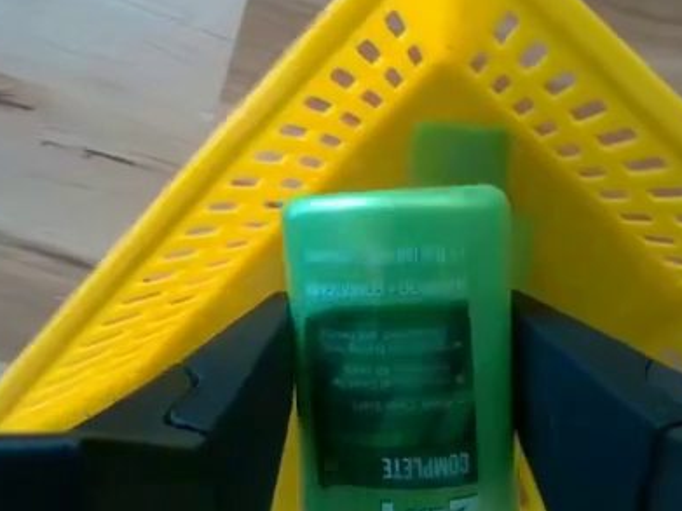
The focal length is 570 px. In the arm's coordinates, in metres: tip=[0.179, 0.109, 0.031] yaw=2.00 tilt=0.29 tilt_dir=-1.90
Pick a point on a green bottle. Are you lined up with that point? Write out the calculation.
Green bottle: at (395, 354)
Where the gripper would land: (404, 307)
Gap right in the picture ≈ 0.001 m
Gap up in the picture ≈ 0.000 m
Picture right, in the arm's axes = (cos(yaw), sin(yaw)) = (cos(2.00), sin(2.00)) = (-0.416, 0.909)
Picture up, in the arm's axes = (-sin(yaw), cos(yaw)) = (-0.909, -0.416)
Move = gap right · picture right + gap up · picture up = 0.001 · (-0.416, 0.909) + 0.000 · (-0.909, -0.416) = (0.000, 0.001) m
Target = tip + move = (0.179, 0.109) + (0.000, 0.001) = (0.179, 0.110) m
Distance to move = √(0.000² + 0.001²) = 0.001 m
Lined up (within 0.02 m)? 0.001 < 0.02, so yes
